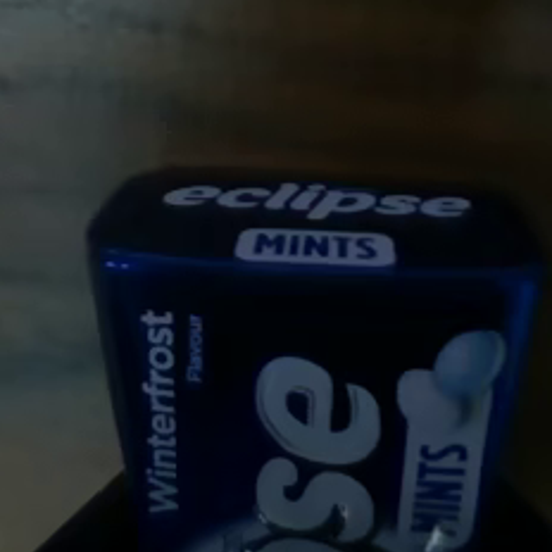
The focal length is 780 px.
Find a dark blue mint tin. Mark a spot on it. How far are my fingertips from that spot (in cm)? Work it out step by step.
Where the fingertips would meet: pixel (326, 475), depth ≈ 9.9 cm
Dark blue mint tin: pixel (315, 300), depth ≈ 6.3 cm
Forward = object depth - fingertip depth = 6.3 - 9.9 = -3.6 cm
Right of the fingertips ≈ -0.1 cm
Down from the fingertips ≈ -2.5 cm
Straight-line distance = √(forward² + right² + down²) = √((-3.6)² + (-0.1)² + (-2.5)²) = 4.4 cm
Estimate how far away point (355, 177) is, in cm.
8.4
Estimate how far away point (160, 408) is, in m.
0.066
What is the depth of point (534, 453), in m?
0.096
